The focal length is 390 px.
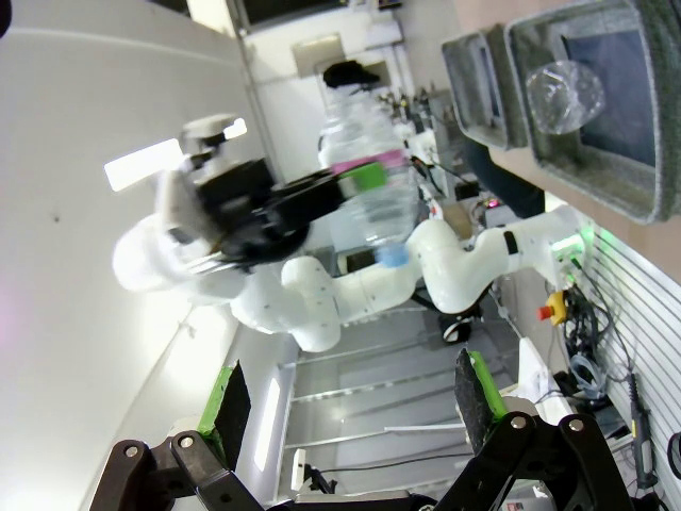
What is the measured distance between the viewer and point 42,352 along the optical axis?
1.326m

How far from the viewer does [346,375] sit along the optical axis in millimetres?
4094

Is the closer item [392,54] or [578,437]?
[578,437]

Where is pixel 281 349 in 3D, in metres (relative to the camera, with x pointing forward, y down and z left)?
(4.062, 0.911, 0.595)

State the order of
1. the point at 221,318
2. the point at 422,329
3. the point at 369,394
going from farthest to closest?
the point at 422,329, the point at 369,394, the point at 221,318

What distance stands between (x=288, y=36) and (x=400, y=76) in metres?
1.804

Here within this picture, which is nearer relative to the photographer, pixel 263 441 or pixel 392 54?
pixel 263 441

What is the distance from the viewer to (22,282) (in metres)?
1.309

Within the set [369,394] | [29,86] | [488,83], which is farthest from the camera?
[369,394]

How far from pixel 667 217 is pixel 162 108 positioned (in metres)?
3.382

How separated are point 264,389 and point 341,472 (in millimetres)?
1045

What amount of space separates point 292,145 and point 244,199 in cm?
566.5

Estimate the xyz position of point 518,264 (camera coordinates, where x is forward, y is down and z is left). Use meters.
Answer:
(0.839, 0.000, -0.423)

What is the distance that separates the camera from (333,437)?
3.540 metres

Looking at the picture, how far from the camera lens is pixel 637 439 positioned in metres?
0.563

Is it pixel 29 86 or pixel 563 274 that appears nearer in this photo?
pixel 563 274

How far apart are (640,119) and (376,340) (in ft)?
13.780

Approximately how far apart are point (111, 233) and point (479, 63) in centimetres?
208.0

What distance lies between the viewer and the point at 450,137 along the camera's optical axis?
6.646 ft

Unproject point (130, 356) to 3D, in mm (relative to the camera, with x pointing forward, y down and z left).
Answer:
(1908, 509, 1148)

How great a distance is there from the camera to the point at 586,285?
31.30 inches

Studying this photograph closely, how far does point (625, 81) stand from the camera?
0.323 metres

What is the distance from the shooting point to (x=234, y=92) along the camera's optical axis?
4707 millimetres
